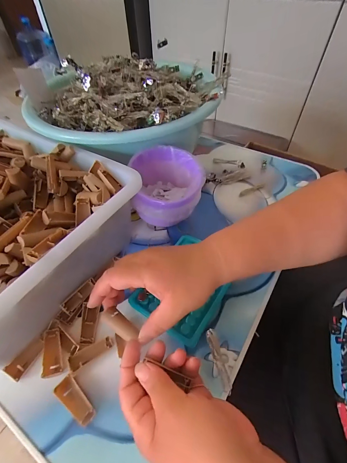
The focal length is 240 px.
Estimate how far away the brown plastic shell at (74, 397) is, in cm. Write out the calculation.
Edges: (60, 381), (92, 419)
True span ≈ 5.1 cm
Span in the image = sqrt((92 - 60)^2 + (419 - 381)^2) = 50 px
Distance = focal length * true span / span in the image = 240 * 5.1 / 50 = 24.5 cm
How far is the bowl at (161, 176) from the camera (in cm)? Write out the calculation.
Edges: (167, 145), (167, 227)
True span ≈ 13.0 cm
Span in the image = 227 - 145 = 82 px
Distance = focal length * true span / span in the image = 240 * 13.0 / 82 = 38.0 cm
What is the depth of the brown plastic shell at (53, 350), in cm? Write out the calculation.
Edges: (52, 329), (52, 376)
True span ≈ 5.5 cm
Span in the image = 376 - 329 = 47 px
Distance = focal length * true span / span in the image = 240 * 5.5 / 47 = 28.1 cm
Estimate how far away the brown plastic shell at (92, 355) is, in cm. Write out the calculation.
Edges: (69, 366), (112, 339)
True span ≈ 5.9 cm
Span in the image = sqrt((112 - 69)^2 + (366 - 339)^2) = 51 px
Distance = focal length * true span / span in the image = 240 * 5.9 / 51 = 27.8 cm
